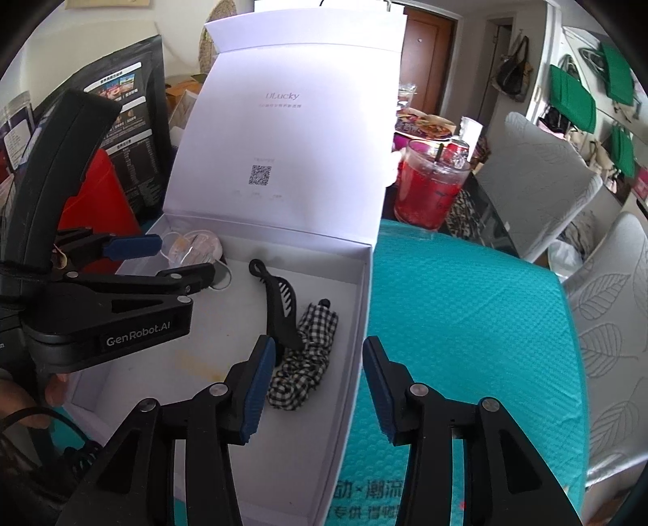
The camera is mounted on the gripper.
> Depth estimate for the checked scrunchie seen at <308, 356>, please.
0.173 m
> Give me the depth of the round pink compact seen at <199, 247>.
0.217 m
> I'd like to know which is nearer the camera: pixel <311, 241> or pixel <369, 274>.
pixel <369, 274>
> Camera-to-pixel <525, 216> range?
0.477 m
